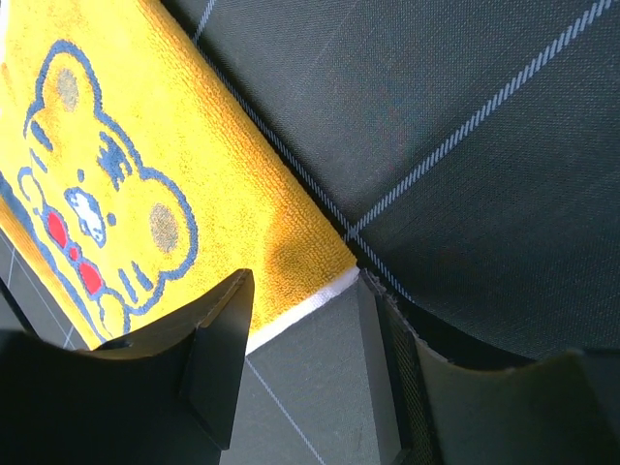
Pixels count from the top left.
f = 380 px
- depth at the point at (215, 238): 18.6 cm.
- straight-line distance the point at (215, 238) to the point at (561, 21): 15.4 cm.
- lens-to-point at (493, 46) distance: 10.6 cm.
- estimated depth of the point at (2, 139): 28.5 cm.
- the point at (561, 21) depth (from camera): 9.6 cm.
